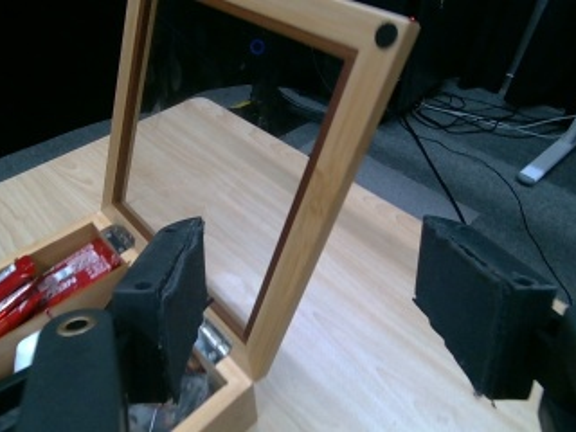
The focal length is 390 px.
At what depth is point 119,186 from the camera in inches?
13.67

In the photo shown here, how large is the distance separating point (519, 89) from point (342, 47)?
1990mm

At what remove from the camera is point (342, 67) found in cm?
18.8

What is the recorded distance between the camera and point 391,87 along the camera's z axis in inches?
7.12

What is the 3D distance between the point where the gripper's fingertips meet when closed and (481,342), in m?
0.052

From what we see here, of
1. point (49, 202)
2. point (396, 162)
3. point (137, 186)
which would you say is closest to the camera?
point (137, 186)

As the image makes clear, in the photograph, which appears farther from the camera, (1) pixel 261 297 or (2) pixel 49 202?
(2) pixel 49 202

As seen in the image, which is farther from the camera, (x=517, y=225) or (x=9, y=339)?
(x=517, y=225)

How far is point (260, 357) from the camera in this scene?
255 millimetres

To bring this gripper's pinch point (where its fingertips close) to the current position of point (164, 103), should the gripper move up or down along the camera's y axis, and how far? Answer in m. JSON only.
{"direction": "up", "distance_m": 0.092}

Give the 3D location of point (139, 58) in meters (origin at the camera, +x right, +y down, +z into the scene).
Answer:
(-0.115, -0.122, 0.299)

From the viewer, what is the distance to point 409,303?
387mm

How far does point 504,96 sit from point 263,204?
2016mm

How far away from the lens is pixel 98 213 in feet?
1.191

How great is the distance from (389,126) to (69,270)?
1595mm

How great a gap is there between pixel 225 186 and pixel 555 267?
129.1 centimetres

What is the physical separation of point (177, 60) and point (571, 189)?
1636 millimetres

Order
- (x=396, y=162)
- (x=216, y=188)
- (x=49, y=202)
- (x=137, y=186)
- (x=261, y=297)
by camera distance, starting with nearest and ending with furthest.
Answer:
(x=261, y=297) < (x=216, y=188) < (x=137, y=186) < (x=49, y=202) < (x=396, y=162)

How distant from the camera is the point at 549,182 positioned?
4.885 ft

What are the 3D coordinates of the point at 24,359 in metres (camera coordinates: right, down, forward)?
(-0.185, 0.101, 0.268)

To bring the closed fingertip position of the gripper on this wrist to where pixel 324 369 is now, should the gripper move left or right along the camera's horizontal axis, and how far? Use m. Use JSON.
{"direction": "right", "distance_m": 0.026}

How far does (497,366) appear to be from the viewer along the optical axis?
0.072 metres

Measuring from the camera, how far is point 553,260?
123.1 centimetres

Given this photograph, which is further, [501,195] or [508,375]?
[501,195]

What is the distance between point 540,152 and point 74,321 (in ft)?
6.252

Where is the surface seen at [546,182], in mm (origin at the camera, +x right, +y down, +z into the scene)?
(972, -126, 1489)

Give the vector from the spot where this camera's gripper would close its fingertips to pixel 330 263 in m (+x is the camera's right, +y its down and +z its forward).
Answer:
(0.039, 0.045, 0.308)
